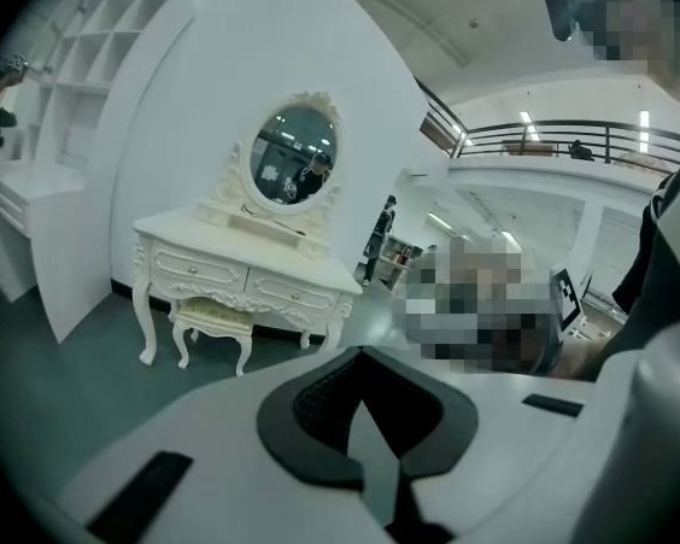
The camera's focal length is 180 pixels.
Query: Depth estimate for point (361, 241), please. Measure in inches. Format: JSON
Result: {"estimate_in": 46.1}
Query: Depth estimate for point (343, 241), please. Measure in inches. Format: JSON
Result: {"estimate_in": 44.2}
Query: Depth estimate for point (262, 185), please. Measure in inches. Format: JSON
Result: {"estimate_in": 34.6}
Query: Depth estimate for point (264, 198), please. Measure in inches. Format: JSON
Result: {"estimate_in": 35.1}
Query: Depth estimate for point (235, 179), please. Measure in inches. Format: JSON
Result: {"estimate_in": 31.9}
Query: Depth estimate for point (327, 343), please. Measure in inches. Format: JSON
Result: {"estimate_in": 34.9}
